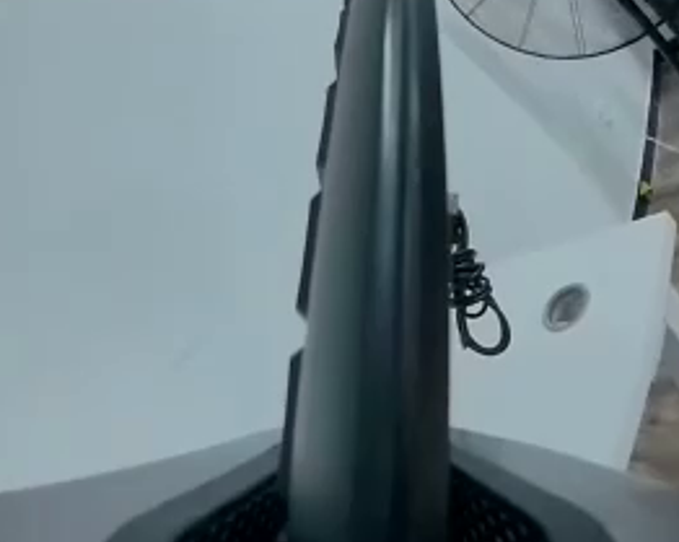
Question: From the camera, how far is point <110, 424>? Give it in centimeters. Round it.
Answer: 66

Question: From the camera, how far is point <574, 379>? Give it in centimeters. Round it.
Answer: 35

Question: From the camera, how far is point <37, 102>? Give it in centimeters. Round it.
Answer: 69

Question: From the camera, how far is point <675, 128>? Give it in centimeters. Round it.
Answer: 144

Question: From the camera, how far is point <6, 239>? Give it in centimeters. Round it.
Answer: 64

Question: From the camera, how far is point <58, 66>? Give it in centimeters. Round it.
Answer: 71

